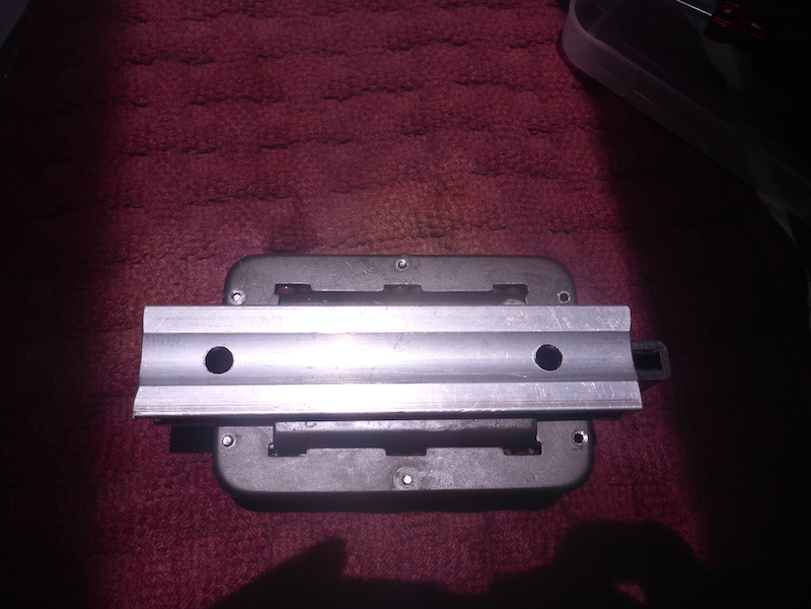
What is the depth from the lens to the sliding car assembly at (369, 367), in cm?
28.4
